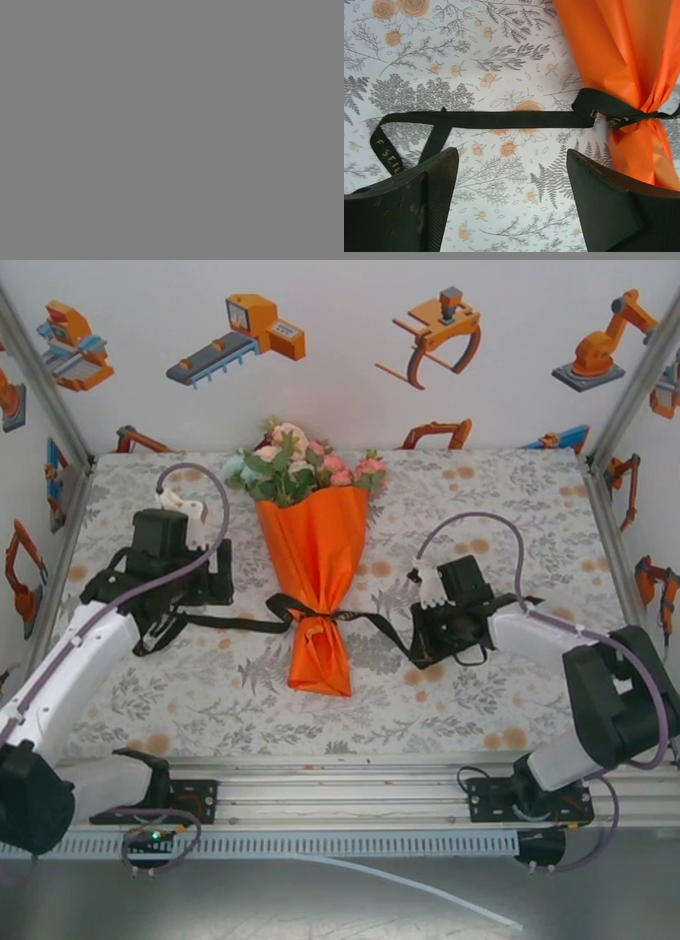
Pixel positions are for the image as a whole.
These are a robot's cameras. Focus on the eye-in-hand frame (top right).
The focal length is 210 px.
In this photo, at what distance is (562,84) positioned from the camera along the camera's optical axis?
30.0 cm

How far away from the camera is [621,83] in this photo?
0.239 m

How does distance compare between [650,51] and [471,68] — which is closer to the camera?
[650,51]

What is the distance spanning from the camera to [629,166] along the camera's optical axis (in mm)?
242

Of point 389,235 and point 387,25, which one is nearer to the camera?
point 389,235

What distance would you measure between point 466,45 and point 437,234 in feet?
0.812

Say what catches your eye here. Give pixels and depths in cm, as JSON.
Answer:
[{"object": "paper", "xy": [627, 53], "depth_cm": 21.7}, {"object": "ribbon", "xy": [501, 119], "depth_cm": 29.8}, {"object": "tabletop", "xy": [501, 31], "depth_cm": 28.7}]

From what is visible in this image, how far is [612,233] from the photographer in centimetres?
8.0

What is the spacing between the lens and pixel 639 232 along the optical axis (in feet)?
0.209

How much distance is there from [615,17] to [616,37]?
2.6 centimetres

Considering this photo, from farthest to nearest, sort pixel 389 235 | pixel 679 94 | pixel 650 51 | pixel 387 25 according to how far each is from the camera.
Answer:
pixel 679 94
pixel 387 25
pixel 650 51
pixel 389 235

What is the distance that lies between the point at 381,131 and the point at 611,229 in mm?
307

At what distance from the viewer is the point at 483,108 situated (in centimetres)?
29.6

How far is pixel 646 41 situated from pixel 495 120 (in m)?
0.210

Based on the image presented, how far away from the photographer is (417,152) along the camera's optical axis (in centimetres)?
29.6

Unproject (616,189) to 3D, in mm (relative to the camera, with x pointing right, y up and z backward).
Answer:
(40, -24, -76)

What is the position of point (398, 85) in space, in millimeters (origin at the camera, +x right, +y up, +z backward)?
(-155, 57, -285)

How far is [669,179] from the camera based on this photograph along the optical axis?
231 millimetres
